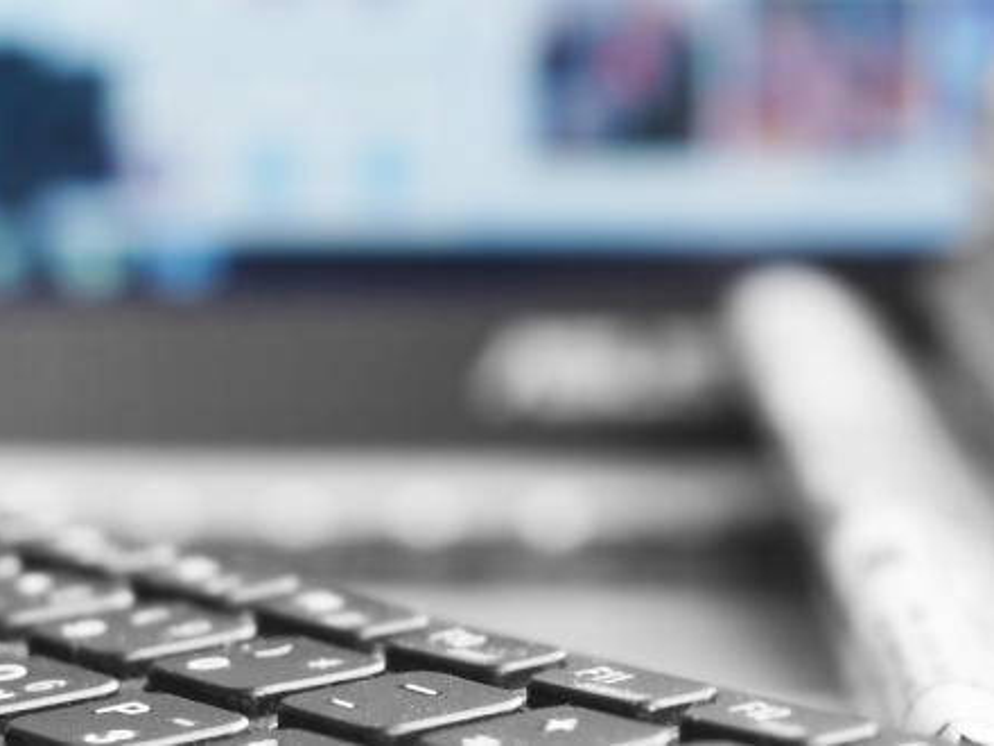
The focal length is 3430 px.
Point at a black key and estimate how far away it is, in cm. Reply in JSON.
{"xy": [258, 672], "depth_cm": 23.5}
